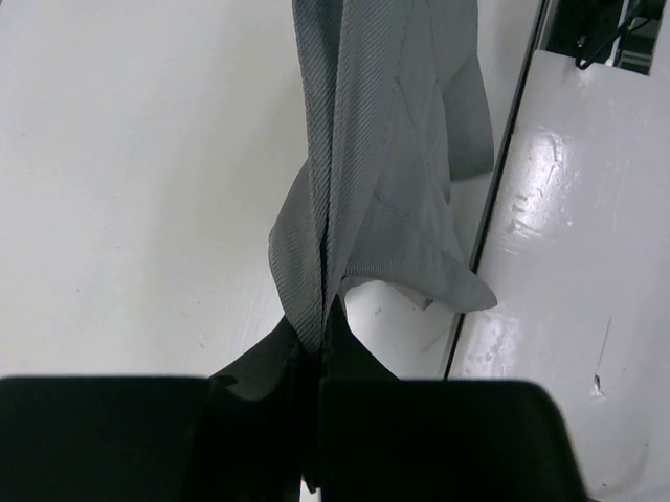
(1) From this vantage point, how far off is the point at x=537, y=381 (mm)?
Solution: about 444mm
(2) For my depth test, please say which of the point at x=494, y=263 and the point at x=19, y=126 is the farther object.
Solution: the point at x=19, y=126
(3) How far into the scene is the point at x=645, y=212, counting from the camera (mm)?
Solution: about 452mm
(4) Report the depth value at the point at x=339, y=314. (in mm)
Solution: about 121mm
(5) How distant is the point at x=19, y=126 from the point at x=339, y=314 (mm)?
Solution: about 623mm
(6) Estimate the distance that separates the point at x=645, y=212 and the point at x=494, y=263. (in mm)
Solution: about 175mm
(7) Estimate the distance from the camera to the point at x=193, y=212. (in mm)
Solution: about 504mm
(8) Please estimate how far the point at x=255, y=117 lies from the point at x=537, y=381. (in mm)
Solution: about 448mm
